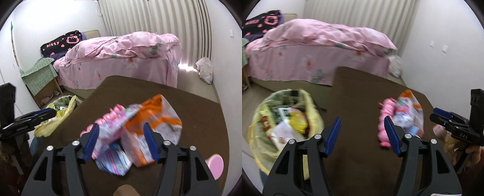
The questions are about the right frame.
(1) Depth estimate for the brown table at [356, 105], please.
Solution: 24.4 cm
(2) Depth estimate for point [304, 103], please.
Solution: 24.3 cm
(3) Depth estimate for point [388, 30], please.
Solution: 167.2 cm
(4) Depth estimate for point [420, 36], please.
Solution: 118.0 cm
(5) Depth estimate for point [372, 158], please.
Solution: 14.8 cm
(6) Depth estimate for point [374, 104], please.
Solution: 27.1 cm
